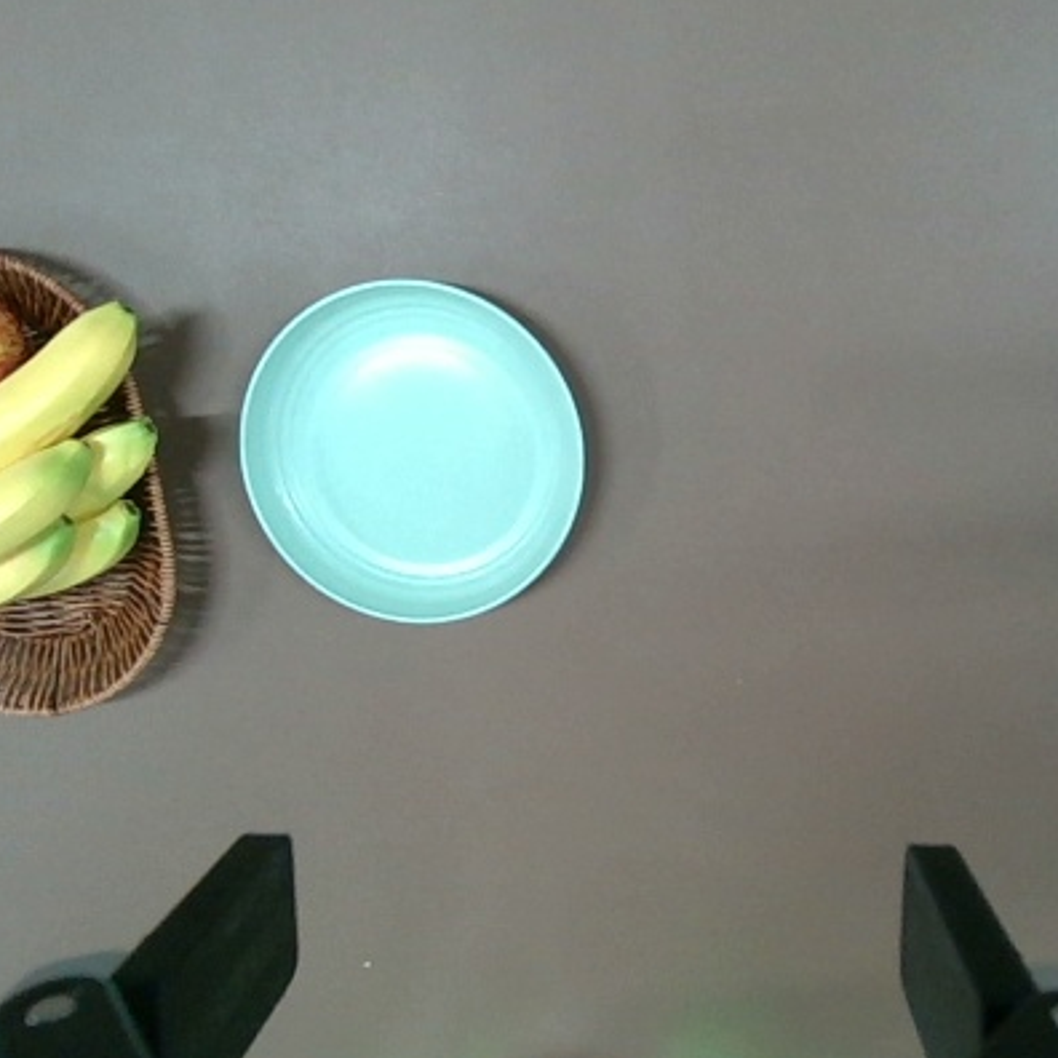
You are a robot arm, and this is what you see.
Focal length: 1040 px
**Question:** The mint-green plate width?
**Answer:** Best guess: 20.0 cm.

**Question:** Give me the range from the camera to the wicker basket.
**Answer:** About 64.2 cm from the camera.

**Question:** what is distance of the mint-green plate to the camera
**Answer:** 61.0 cm, roughly.

